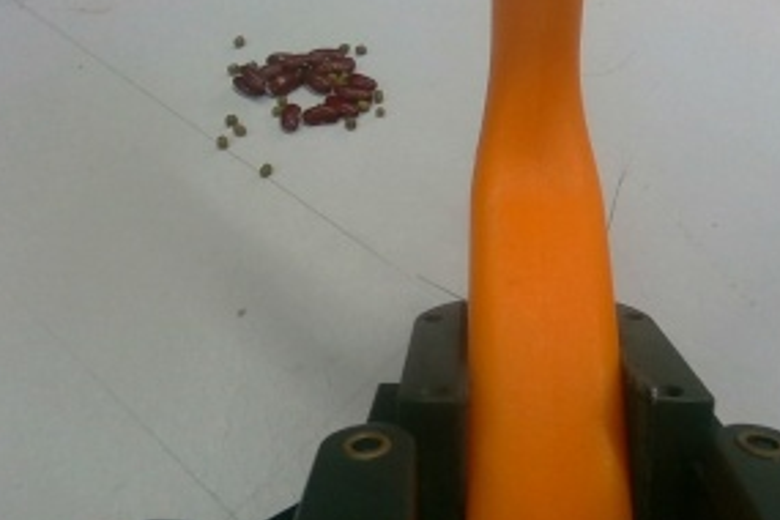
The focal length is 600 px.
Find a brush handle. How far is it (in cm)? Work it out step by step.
Location: (540, 329)
Edges: (469, 317), (617, 317)
Size in the image = 617 - 469 = 148 px
True size ≈ 2.3 cm
Depth = focal length * true size / size in the image = 600 * 2.3 / 148 = 9.3 cm
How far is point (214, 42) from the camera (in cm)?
27.8
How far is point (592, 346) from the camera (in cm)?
8.8
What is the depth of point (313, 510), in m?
0.060
